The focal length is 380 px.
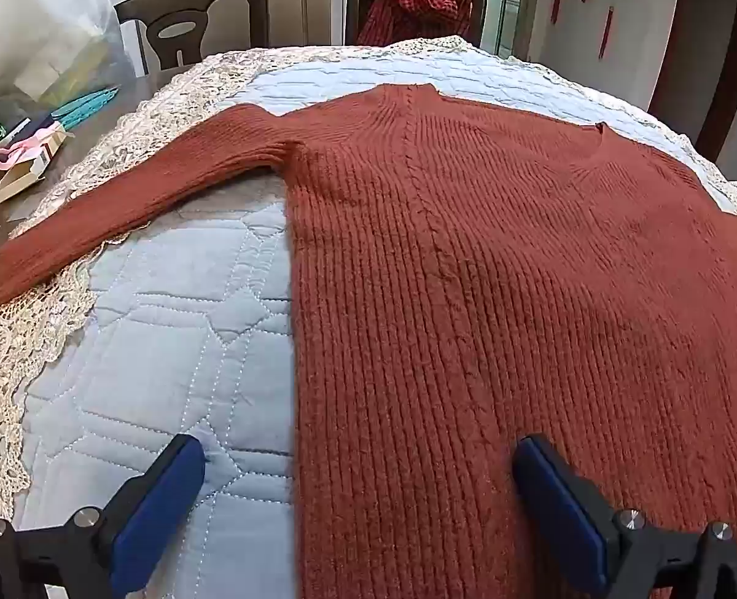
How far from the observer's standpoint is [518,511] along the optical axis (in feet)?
0.30

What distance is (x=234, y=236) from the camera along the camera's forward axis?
175mm

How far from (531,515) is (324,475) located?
6.2 centimetres

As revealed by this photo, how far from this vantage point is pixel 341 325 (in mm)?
133

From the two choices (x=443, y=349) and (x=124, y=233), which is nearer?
(x=443, y=349)

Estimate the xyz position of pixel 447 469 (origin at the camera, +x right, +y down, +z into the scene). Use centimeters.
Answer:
(2.3, 4.8, 9.9)

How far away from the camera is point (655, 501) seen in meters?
0.09

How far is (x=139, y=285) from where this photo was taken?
0.15 m

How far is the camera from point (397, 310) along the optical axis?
0.14 meters

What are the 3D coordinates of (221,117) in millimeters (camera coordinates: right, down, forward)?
(-96, -123, 218)

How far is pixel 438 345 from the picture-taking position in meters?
0.13

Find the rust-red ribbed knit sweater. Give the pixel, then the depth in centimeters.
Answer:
[517,274], 14.7 centimeters

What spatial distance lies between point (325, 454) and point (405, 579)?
43mm

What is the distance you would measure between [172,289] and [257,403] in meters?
0.07

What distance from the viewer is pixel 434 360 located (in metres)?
0.12

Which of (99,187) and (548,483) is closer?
(548,483)

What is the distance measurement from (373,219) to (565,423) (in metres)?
0.12

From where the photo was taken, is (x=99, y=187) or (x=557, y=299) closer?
(x=557, y=299)
